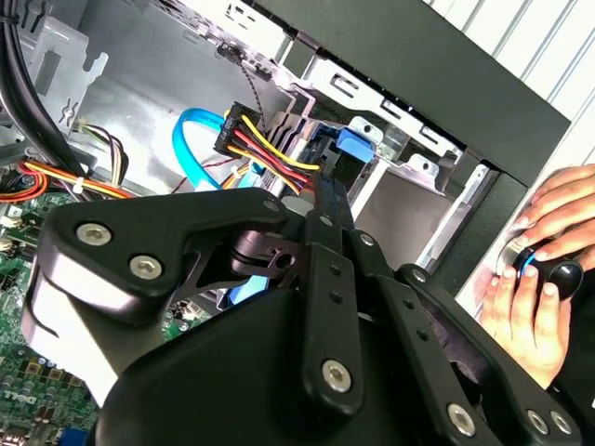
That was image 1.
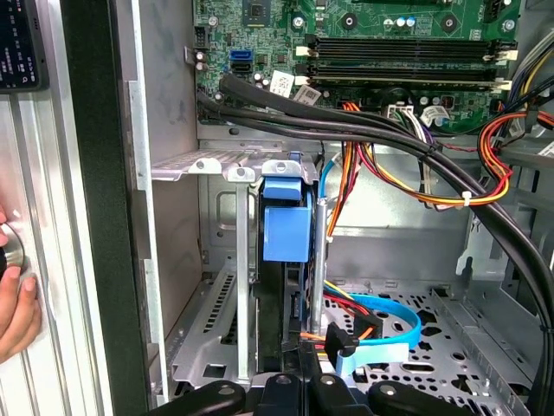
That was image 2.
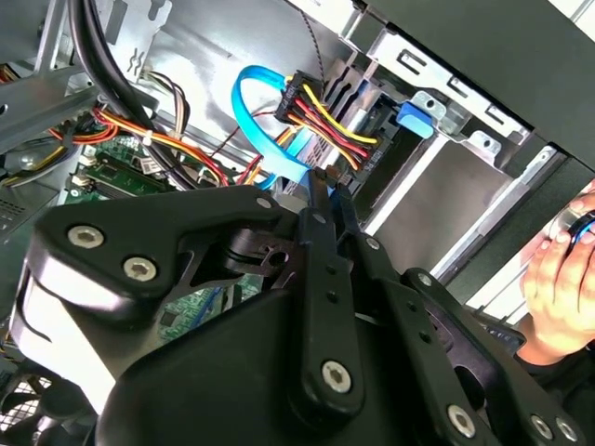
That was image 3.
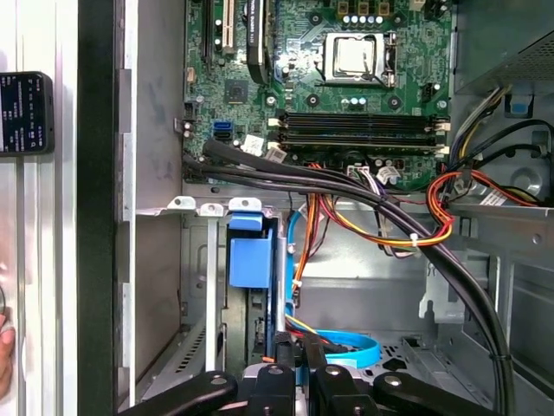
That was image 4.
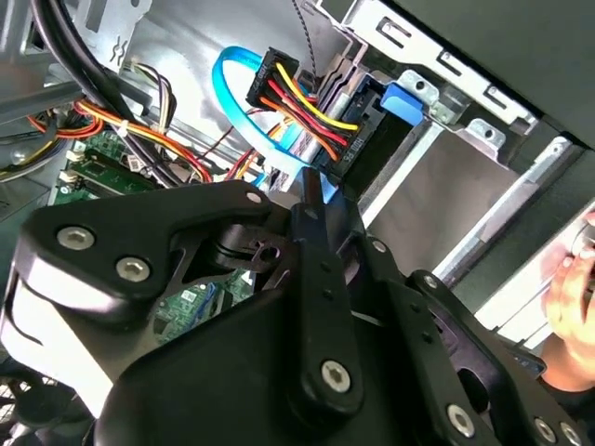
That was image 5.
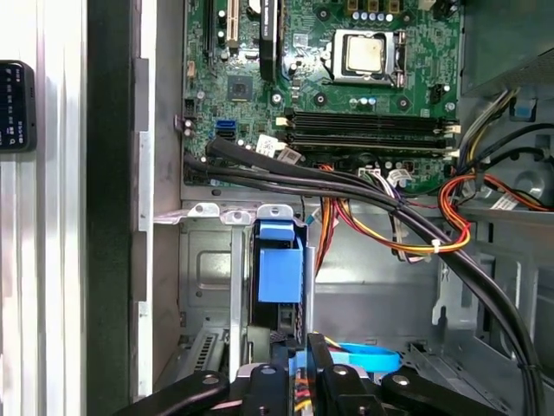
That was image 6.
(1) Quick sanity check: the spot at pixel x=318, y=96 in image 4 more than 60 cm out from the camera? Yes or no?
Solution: No.
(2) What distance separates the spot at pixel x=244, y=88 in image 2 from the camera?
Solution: 21.5 cm.
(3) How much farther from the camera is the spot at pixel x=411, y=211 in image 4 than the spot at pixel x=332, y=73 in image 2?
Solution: 6.4 cm.
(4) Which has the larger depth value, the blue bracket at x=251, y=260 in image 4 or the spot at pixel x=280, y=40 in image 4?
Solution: The spot at pixel x=280, y=40 in image 4.
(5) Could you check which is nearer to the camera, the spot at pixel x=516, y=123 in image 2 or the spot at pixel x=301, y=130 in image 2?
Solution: The spot at pixel x=301, y=130 in image 2.
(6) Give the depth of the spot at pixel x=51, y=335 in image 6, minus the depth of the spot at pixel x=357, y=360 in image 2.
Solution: 17.6 cm.
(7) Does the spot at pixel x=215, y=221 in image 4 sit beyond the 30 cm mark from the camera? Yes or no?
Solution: No.
